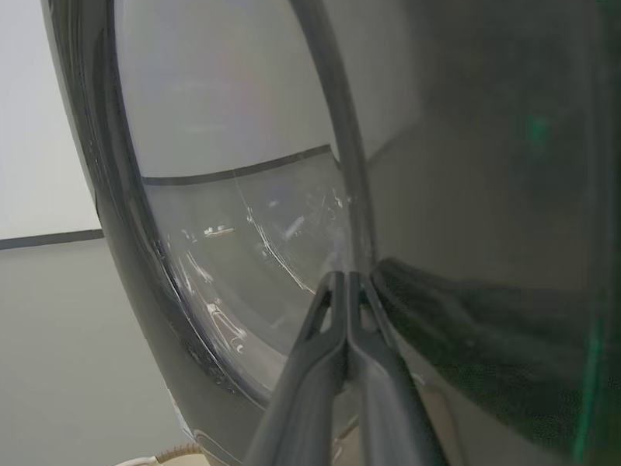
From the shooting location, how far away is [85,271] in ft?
3.756

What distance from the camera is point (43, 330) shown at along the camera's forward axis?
889 mm

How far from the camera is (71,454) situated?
59.8 centimetres

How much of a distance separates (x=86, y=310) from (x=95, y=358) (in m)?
0.212

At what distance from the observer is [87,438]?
2.046ft

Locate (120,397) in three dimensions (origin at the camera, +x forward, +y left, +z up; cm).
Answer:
(69.7, 33.4, -29.0)

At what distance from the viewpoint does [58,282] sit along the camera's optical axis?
108.7 cm

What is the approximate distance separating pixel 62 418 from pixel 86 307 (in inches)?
14.12

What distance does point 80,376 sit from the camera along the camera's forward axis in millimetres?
756

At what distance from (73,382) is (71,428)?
0.115 m

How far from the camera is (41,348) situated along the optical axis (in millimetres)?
839

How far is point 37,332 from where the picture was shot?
0.880 meters

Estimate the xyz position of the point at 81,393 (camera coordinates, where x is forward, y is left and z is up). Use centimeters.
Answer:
(71.5, 41.1, -28.9)

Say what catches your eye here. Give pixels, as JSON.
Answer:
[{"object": "door", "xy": [497, 252]}]
